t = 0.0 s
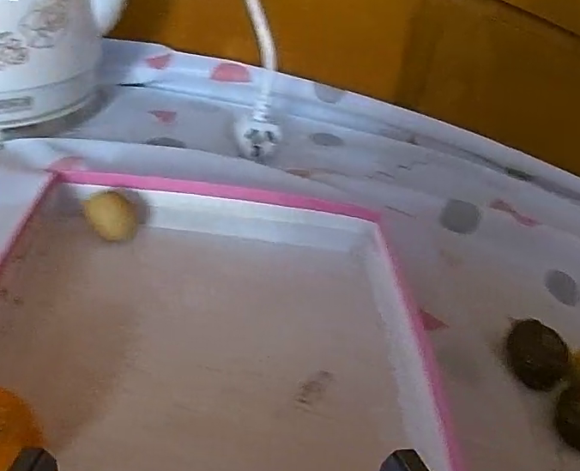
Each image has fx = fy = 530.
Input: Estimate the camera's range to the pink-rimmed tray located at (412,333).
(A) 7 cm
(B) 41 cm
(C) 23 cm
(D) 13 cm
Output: C
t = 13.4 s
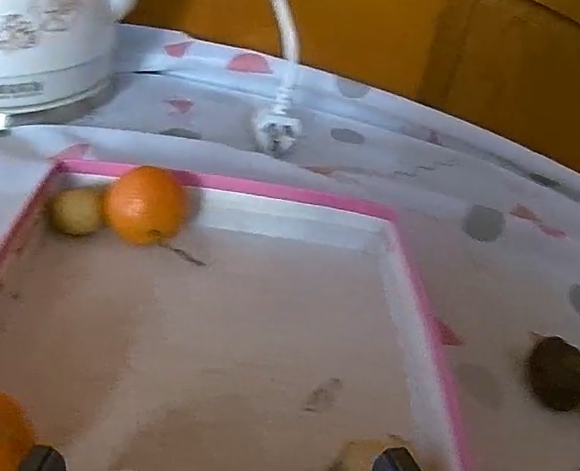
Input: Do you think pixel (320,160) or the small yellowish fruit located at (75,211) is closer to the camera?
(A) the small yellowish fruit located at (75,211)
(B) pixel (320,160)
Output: A
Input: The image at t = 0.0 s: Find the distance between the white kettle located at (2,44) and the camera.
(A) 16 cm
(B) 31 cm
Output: B
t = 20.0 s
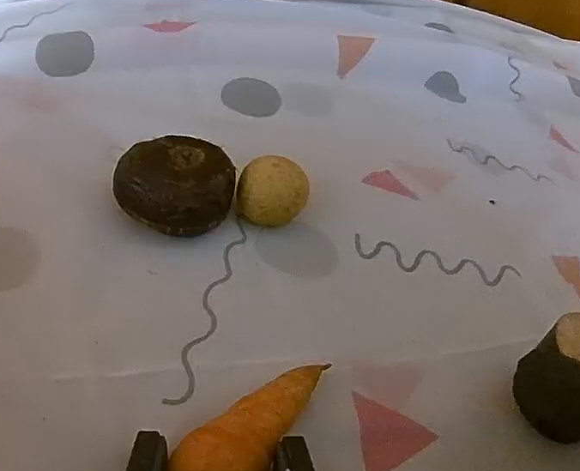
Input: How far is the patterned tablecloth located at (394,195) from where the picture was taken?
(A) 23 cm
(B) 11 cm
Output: A
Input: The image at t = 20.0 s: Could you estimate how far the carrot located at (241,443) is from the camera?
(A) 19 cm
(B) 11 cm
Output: B
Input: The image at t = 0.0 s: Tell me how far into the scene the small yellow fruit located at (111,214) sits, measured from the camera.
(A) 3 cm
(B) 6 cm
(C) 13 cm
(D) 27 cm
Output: D
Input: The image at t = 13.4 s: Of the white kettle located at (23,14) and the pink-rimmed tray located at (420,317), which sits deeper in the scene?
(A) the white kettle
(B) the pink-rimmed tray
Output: A
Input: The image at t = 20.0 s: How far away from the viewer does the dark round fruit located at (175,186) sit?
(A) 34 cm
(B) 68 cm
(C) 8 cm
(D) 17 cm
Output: D
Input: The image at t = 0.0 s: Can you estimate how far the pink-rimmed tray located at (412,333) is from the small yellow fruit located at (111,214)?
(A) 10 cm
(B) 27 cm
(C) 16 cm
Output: C
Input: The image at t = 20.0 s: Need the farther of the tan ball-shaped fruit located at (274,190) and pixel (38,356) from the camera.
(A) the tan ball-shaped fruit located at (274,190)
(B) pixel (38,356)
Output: A
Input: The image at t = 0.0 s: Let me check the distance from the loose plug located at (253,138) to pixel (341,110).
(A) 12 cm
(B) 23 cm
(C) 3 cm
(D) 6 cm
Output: A
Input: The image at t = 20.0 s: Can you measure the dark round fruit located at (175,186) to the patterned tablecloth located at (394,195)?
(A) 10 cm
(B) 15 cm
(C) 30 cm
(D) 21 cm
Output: A
